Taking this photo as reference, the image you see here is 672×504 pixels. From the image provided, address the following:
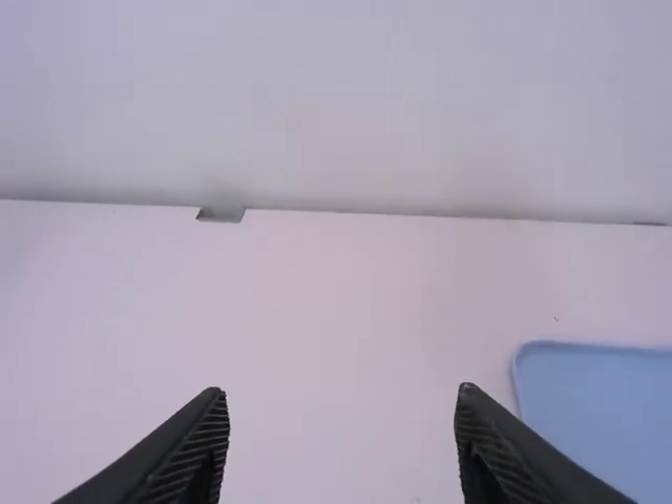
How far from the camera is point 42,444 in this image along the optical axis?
1.147 ft

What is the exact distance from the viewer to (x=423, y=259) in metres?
0.50

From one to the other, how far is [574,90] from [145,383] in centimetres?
54.3

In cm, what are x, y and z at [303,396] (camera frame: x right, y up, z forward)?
(-3.0, -12.7, 37.6)

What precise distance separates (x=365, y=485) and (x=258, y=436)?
9.8cm

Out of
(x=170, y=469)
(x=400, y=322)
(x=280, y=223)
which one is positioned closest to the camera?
(x=170, y=469)

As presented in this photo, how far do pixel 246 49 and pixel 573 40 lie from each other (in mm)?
348

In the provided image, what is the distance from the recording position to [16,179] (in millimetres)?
617

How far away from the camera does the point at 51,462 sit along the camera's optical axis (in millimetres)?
340

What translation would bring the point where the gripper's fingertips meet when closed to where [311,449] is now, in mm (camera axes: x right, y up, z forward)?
(-22, -126, 246)

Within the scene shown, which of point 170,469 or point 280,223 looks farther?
point 280,223

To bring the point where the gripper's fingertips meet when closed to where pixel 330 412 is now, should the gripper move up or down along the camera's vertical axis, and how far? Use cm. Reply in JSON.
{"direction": "down", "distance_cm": 10.3}

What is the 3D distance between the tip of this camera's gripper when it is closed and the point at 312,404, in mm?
293

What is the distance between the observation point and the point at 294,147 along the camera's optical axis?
0.54 m

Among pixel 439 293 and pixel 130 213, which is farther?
pixel 130 213

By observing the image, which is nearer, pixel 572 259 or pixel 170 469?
pixel 170 469

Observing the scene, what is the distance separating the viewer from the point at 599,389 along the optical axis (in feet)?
1.21

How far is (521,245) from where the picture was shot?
512mm

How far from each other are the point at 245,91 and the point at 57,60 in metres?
0.23

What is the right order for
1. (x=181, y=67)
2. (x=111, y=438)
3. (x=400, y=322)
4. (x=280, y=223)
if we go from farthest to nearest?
(x=280, y=223), (x=181, y=67), (x=400, y=322), (x=111, y=438)

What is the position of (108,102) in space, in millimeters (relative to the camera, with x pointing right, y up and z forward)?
(-291, 197, 520)

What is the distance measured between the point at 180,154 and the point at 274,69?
0.603 feet

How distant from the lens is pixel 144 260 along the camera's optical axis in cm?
50.9

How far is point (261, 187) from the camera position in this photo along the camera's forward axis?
1.908 feet

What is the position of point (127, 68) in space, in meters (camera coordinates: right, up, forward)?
(-0.251, 0.225, 0.489)

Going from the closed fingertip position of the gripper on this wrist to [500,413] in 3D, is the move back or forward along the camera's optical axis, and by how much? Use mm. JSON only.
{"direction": "back", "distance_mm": 19}

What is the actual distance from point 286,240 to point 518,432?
475mm
